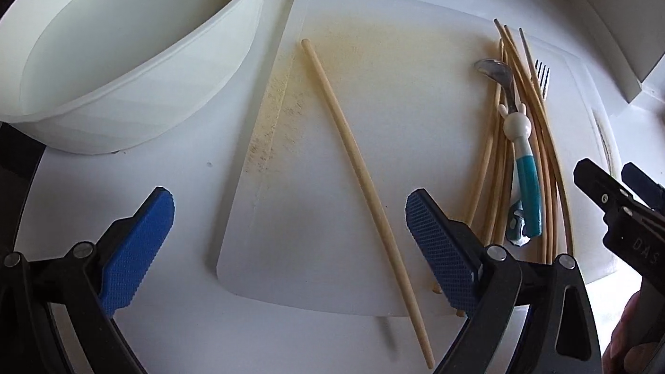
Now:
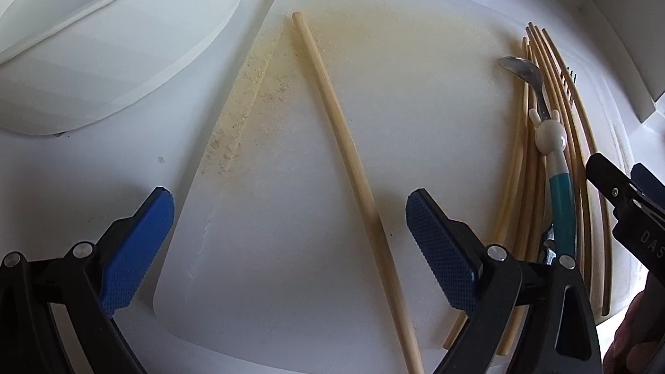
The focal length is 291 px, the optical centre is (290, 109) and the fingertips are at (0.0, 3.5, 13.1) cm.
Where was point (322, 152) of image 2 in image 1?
[333, 152]
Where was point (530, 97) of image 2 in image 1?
[501, 94]
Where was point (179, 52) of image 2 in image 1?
[215, 82]
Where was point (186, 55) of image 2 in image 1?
[220, 83]
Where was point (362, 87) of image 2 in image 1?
[360, 99]
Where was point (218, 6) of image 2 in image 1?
[242, 43]
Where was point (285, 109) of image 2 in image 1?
[303, 120]
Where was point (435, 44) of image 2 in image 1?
[418, 55]
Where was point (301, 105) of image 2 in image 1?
[314, 116]
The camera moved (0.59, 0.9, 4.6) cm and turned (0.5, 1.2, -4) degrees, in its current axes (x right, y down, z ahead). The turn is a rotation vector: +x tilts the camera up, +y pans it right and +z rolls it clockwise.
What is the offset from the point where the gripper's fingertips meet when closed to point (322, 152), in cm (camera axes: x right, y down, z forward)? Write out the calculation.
Match in image 1: (333, 152)
Lens distortion: small
Without the rotation = (333, 152) rotated by (-0.5, -1.2, 4) degrees = (324, 157)
Parallax in y = 157 - 152 = 5 px, too small to triangulate
Estimated depth ≈ 12.7 cm
Right of the camera = (x - centre x) × depth / focal length = (322 - 290) × 12.7 / 291 = 1.4 cm
Down from the camera = (y - centre y) × depth / focal length = (152 - 109) × 12.7 / 291 = 1.9 cm
Offset = (right, down, depth) - fingertips = (1.4, 1.9, 12.7) - (0.0, 3.5, 13.1) = (1.4, -1.6, -0.4) cm
Between the fingers? maybe
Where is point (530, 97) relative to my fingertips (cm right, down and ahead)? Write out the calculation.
Match in image 1: (501, 94)
Lens distortion: too large to triangulate
Estimated depth ≈ 14.2 cm
Right of the camera ≈ 15.7 cm
Down from the camera ≈ -0.8 cm
Offset = (right, down, depth) - fingertips = (15.7, -0.8, 14.2) - (0.0, 3.5, 13.1) = (15.7, -4.3, 1.1) cm
Between the fingers? no
